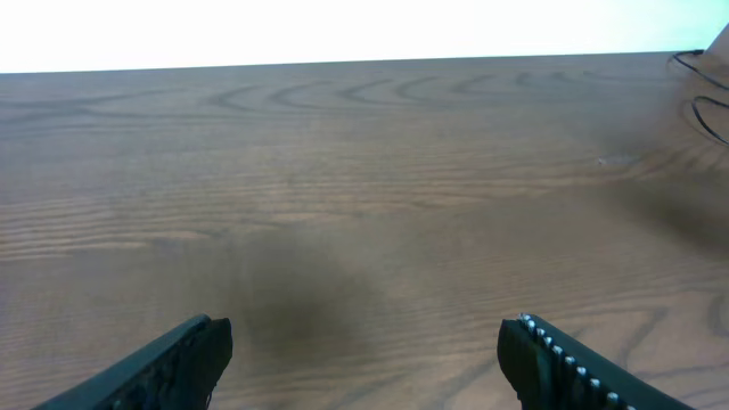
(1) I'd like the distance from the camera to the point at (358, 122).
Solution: 55.4 cm.
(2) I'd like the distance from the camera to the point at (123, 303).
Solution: 34.7 cm.
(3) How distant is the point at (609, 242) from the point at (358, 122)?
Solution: 37.2 cm.
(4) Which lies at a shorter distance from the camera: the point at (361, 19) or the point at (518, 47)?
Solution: The point at (361, 19).
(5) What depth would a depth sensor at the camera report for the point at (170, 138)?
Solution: 49.4 cm.
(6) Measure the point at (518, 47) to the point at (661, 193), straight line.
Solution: 38.1 cm.
